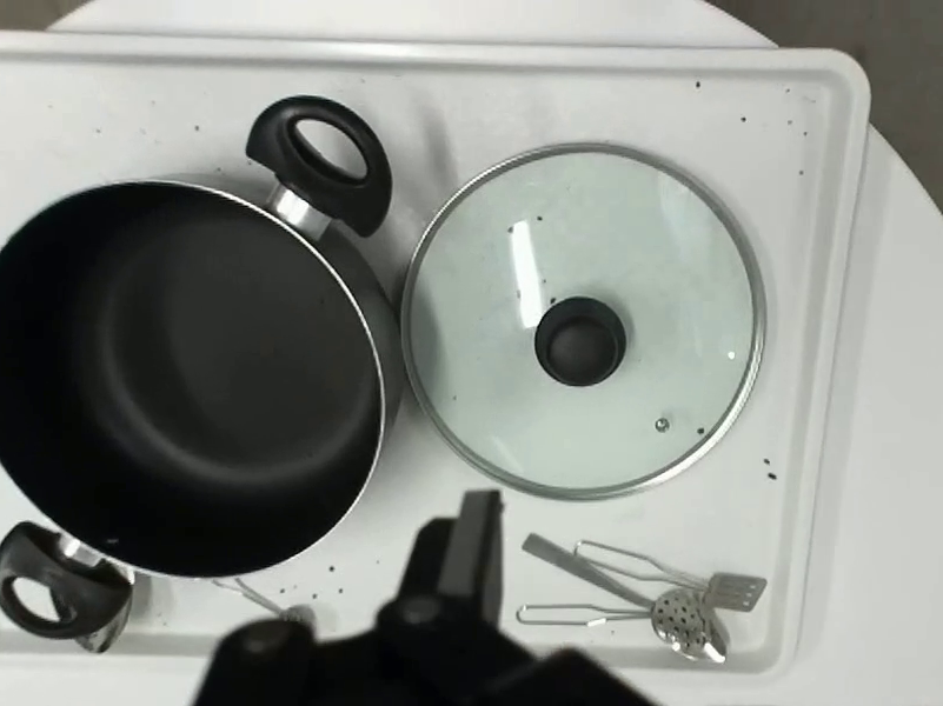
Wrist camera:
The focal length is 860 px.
<question>Is a small leftward camera yaw a good way to centre the pot at pixel [186, 360]?</question>
<answer>yes</answer>
<question>Held up at the same distance, which would hide a larger area of the wall behind it, the pot at pixel [186, 360] or the dark round knob?</question>
<answer>the pot</answer>
<question>If the ratio of the length of the pot at pixel [186, 360] to the length of the dark round knob were reported as greater than 1, would that be an error?</question>
<answer>no</answer>
